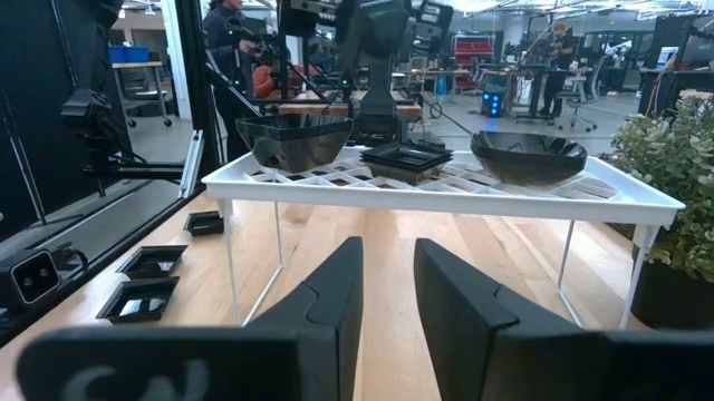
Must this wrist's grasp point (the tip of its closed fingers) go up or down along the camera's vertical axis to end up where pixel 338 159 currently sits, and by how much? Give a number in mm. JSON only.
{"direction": "up", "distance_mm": 61}

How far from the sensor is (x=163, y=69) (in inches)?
140.93

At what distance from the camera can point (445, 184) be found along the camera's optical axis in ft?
0.999

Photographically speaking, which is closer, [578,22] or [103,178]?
[103,178]

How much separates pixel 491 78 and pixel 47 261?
165.32 inches

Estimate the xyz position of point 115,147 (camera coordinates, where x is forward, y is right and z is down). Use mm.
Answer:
(711, -479, -108)

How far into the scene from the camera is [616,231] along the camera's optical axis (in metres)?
0.549

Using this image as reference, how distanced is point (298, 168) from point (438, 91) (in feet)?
12.996

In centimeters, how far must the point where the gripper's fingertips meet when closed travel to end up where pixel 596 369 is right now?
7.4

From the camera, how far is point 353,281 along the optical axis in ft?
0.252

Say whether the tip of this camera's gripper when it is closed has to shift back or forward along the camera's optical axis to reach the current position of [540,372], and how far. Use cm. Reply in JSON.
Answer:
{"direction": "back", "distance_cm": 6.4}

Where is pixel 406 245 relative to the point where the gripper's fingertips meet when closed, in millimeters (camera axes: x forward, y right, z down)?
(398, 58, 43)

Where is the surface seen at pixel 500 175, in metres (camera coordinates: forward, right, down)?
(0.303, 0.119, -0.022)

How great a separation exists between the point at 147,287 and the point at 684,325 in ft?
1.726

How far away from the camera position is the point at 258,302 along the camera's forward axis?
380mm

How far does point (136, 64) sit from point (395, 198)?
401.2 centimetres

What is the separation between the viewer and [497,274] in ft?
1.440

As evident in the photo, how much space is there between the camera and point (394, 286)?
41.5cm

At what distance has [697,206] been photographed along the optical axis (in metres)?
0.295

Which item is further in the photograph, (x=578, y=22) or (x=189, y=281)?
(x=578, y=22)

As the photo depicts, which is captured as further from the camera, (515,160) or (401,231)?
(401,231)

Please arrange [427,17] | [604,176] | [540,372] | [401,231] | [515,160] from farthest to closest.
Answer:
[401,231]
[427,17]
[604,176]
[515,160]
[540,372]

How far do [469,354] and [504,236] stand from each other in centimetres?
50.3

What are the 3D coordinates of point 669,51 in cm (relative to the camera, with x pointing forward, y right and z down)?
(332.8, 289.5, -139.4)

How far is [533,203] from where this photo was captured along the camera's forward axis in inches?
10.26

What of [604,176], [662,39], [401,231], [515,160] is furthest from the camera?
[662,39]

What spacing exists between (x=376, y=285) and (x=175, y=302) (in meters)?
0.217
